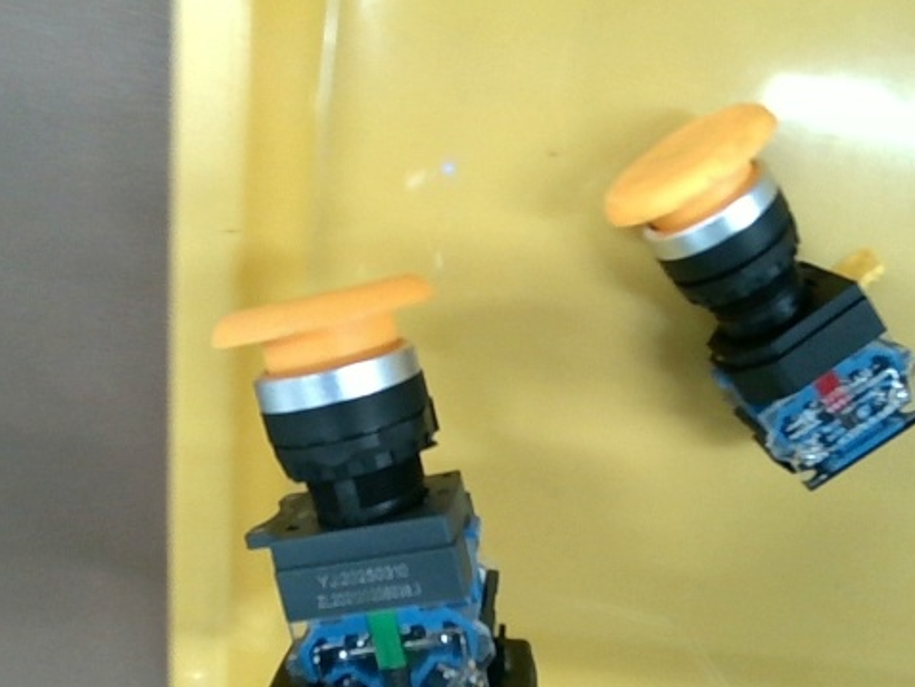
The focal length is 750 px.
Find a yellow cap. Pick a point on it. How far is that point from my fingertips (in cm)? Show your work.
Where the fingertips would meet: at (414, 682), depth ~ 16.4 cm
Yellow cap: at (699, 167), depth ~ 14.8 cm
Ahead = object depth - fingertip depth = 14.8 - 16.4 = -1.6 cm
Right of the fingertips ~ 5.8 cm
Down from the fingertips ~ -10.8 cm
Straight-line distance = sqrt(ahead**2 + right**2 + down**2) = sqrt((-1.6)**2 + 5.8**2 + (-10.8)**2) = 12.4 cm
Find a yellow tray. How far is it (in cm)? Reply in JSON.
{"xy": [430, 112], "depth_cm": 17.3}
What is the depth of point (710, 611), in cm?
22.1
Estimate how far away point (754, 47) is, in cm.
16.9
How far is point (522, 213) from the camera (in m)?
0.181
